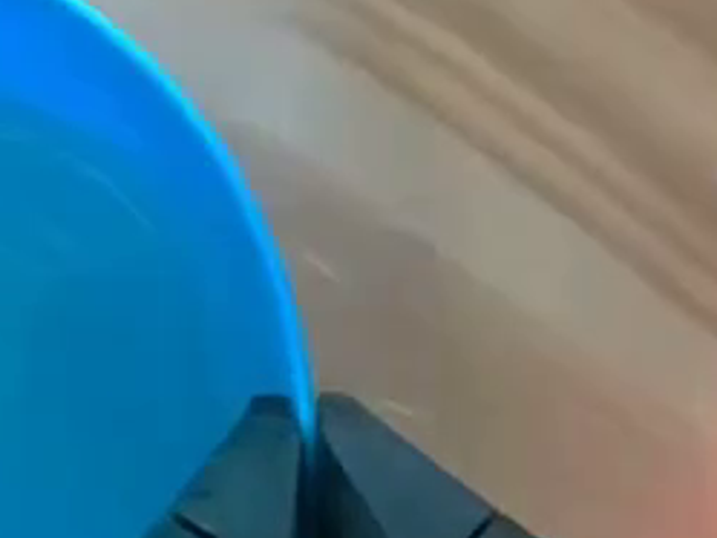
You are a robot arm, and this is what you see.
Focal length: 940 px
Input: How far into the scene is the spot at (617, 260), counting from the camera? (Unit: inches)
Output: 6.3 inches
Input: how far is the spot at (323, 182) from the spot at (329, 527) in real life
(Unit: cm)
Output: 7.9 centimeters
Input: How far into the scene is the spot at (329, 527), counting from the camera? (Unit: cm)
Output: 8.7 centimeters
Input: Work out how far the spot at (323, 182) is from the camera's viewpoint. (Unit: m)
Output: 0.156 meters
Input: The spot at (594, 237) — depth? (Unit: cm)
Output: 15.9 centimeters
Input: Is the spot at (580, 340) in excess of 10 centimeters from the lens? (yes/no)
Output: yes
